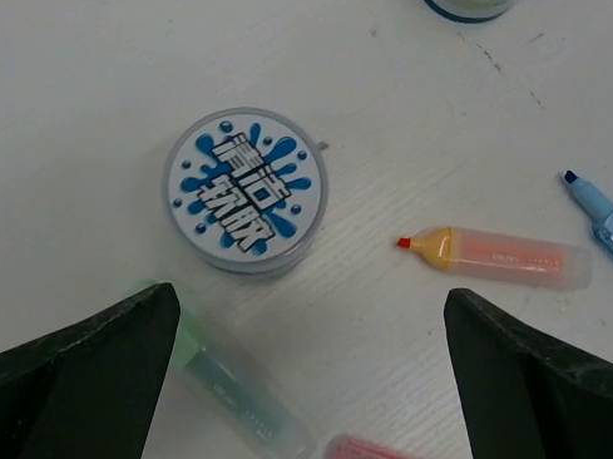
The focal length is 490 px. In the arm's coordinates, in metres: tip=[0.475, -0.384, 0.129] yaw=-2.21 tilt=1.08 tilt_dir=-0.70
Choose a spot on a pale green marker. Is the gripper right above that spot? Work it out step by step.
Pale green marker: pixel (236, 389)
Where the gripper would land: (295, 314)
Gap right in the picture ≈ -0.028 m
Gap up in the picture ≈ -0.037 m
Picture right, in the arm's axes = (cos(yaw), sin(yaw)) = (cos(-2.21), sin(-2.21)) = (-0.597, -0.803)
Picture up, in the arm's axes = (-sin(yaw), cos(yaw)) = (0.803, -0.597)
Move = gap right × picture right + gap up × picture up = -0.028 × (-0.597, -0.803) + (-0.037) × (0.803, -0.597) = (-0.013, 0.045) m
Goal = tip + move = (0.475, -0.384) + (-0.013, 0.045) = (0.462, -0.339) m
Length of the move = √((-0.013)² + 0.045²) = 0.047 m
Lined up (within 0.02 m)? 0.047 ≥ 0.02, so no
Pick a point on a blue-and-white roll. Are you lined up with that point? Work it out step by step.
Blue-and-white roll: pixel (245, 189)
Where the gripper would land: (295, 314)
Gap right in the picture ≈ -0.022 m
Gap up in the picture ≈ 0.043 m
Picture right, in the arm's axes = (cos(yaw), sin(yaw)) = (cos(-2.21), sin(-2.21)) = (-0.597, -0.803)
Picture up, in the arm's axes = (-sin(yaw), cos(yaw)) = (0.803, -0.597)
Move = gap right × picture right + gap up × picture up = -0.022 × (-0.597, -0.803) + 0.043 × (0.803, -0.597) = (0.048, -0.008) m
Goal = tip + move = (0.475, -0.384) + (0.048, -0.008) = (0.523, -0.392) m
Length of the move = √(0.048² + (-0.008)²) = 0.049 m
Lined up (within 0.02 m)? 0.049 ≥ 0.02, so no
